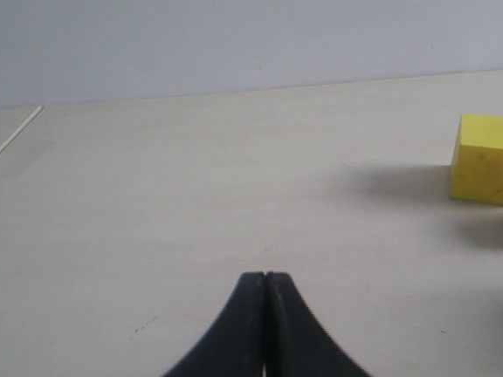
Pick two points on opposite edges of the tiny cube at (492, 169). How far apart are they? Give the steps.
Physical size ≈ 8.1 cm
Edges: (489, 203), (499, 117)
Size in the image = √((499 - 489)² + (203 - 117)²) = 87 px
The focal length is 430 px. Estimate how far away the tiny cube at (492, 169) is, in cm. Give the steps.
Depth = focal length · physical size / size in the image = 430 · 8.1 / 87 = 40.0 cm
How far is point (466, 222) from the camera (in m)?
0.383
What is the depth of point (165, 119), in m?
0.604
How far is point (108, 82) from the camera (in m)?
0.659
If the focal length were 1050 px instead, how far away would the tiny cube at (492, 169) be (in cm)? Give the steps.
Depth = focal length · physical size / size in the image = 1050 · 8.1 / 87 = 97.8 cm
